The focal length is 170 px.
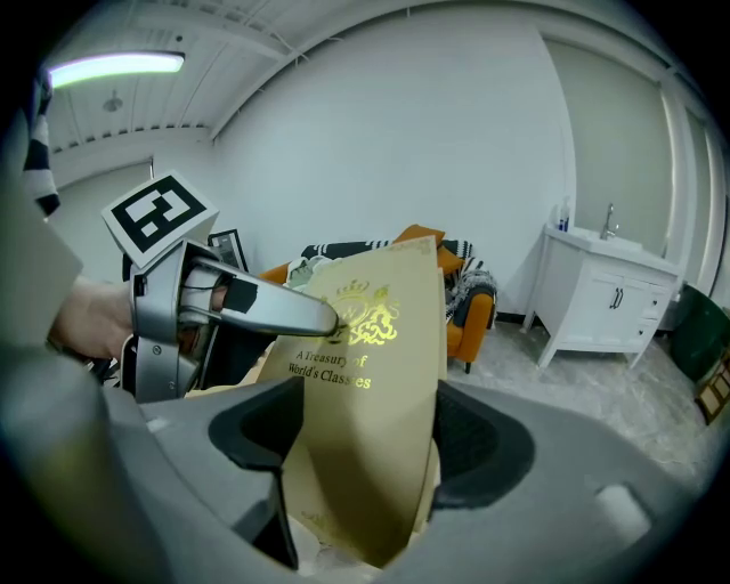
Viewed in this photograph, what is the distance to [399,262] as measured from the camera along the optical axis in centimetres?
14.3

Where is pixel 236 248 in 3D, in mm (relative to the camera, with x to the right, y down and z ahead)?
(-1682, -590, 1875)

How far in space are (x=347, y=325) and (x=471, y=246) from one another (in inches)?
49.78

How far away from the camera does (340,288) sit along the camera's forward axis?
0.502 ft

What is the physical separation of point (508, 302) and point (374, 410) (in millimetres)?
1486

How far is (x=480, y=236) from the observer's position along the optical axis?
40.82 inches

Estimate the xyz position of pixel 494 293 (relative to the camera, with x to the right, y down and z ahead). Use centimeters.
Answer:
(52.8, -0.1, 62.6)

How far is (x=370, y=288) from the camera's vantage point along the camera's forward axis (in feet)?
0.459

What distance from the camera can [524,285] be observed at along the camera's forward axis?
1.014m

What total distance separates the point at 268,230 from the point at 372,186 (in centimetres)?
150.8

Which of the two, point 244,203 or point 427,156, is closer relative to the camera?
point 427,156

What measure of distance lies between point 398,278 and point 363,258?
0.152ft

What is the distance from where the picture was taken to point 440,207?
1.074 meters

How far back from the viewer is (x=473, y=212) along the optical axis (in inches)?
39.02

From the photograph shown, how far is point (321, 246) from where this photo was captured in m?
1.624

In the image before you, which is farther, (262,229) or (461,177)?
(262,229)

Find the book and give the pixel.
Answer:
[365,366]

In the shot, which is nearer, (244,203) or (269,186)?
(269,186)
